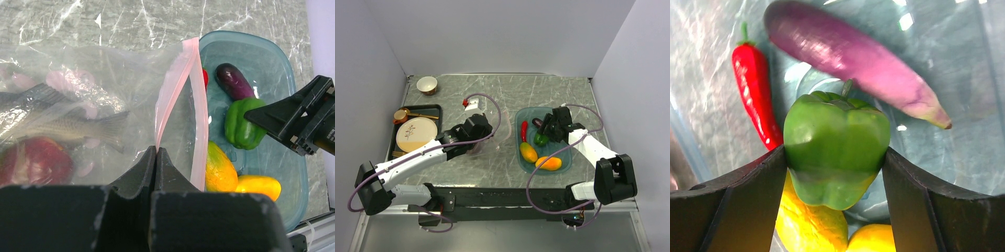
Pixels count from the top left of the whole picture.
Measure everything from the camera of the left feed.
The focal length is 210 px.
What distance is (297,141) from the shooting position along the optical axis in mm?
282

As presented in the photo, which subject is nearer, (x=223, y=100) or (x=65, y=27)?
(x=65, y=27)

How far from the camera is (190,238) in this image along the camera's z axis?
0.029 metres

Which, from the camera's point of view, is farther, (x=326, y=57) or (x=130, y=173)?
(x=326, y=57)

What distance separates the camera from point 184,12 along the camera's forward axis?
1.367 feet

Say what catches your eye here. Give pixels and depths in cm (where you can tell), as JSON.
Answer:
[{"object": "clear zip-top bag", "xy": [105, 94]}, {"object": "pale pink zipper", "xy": [177, 84]}, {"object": "teal tray", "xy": [278, 71]}, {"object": "dark red apple", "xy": [34, 162], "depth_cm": 26.3}]

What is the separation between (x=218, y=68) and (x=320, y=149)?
1.345ft

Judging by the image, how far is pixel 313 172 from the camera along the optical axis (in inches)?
21.60

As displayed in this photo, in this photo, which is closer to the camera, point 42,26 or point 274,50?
point 42,26

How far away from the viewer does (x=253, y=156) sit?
1.499 feet

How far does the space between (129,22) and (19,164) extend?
0.930ft

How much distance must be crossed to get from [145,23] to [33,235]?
0.404 metres

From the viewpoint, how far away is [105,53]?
0.339 m

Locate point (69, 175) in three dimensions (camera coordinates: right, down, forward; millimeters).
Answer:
(-140, 69, 293)

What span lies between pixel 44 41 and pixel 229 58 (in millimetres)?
356

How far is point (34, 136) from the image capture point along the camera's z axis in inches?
10.59

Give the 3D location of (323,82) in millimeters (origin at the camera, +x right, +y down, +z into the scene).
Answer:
(212, -60, 273)

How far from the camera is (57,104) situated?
0.296 meters
